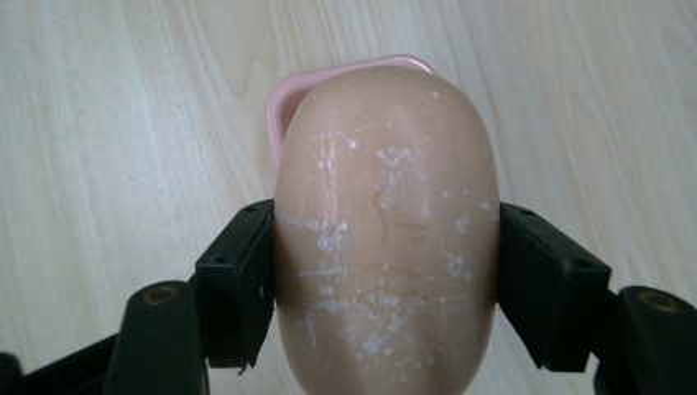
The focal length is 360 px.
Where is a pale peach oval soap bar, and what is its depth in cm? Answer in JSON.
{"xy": [385, 237], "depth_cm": 6.9}
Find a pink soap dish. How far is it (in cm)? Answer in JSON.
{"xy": [291, 89], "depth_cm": 16.2}
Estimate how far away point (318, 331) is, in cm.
7.2
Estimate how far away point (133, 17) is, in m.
0.193
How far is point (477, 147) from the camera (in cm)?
7.4
